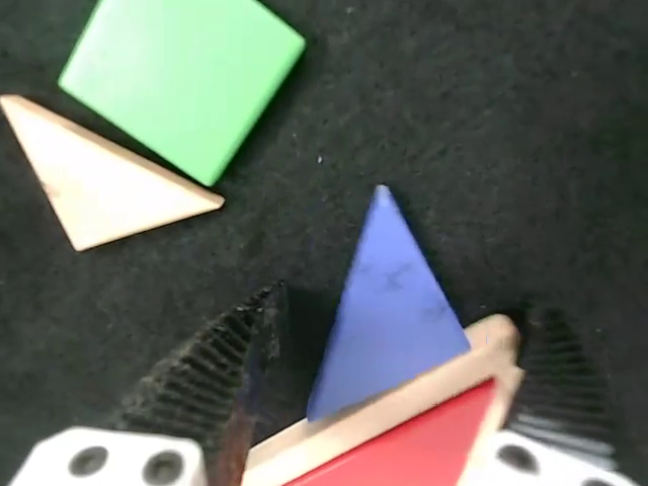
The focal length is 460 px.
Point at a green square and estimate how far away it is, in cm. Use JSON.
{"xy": [183, 73], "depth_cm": 9.0}
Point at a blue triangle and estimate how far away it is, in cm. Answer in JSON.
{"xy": [397, 328], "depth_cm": 11.7}
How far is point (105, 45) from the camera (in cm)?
8.8
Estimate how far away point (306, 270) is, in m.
0.114
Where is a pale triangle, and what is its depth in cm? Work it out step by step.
Pixel: (108, 194)
Endpoints: (68, 236), (114, 144)
Size in pixels = √((114 - 68)² + (236 - 144)²) = 103 px
Actual size ≈ 2.5 cm
Distance = focal length · actual size / size in pixels = 460 · 2.5 / 103 = 11.2 cm
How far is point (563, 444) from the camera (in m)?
0.076
